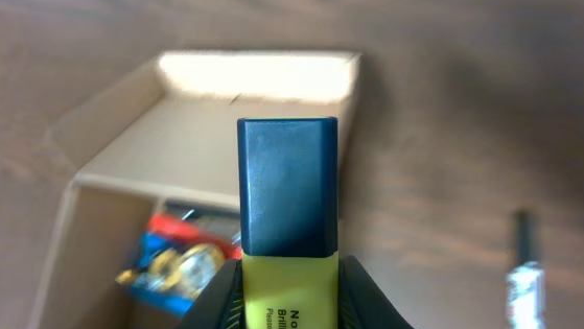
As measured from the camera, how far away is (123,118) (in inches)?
14.91

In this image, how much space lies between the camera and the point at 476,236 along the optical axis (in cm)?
26.6

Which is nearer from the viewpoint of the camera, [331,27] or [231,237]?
[231,237]

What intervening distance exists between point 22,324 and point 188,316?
42.2 cm

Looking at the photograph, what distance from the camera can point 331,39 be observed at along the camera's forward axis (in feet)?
1.087

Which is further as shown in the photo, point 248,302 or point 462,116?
point 462,116

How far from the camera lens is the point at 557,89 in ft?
0.886

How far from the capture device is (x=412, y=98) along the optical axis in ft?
0.983

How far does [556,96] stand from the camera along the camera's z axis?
269 mm

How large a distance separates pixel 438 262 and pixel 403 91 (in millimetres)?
149

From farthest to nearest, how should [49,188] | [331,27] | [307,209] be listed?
1. [49,188]
2. [331,27]
3. [307,209]

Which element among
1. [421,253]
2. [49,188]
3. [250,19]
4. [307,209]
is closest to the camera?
[307,209]

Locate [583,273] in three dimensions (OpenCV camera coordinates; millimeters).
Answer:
(212, 79, 243)

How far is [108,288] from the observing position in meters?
0.291

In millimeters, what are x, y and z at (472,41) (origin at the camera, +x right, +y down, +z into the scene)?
(161, -110, 295)

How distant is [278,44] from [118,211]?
0.719 feet

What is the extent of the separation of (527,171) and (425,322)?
14.3 cm

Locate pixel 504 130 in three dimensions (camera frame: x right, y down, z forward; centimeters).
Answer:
(17.5, -2.8, 27.5)

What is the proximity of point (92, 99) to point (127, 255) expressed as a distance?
0.659 feet

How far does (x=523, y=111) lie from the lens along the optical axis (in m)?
0.274

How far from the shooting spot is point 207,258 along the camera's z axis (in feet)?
0.910

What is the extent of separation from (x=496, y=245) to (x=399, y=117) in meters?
0.129
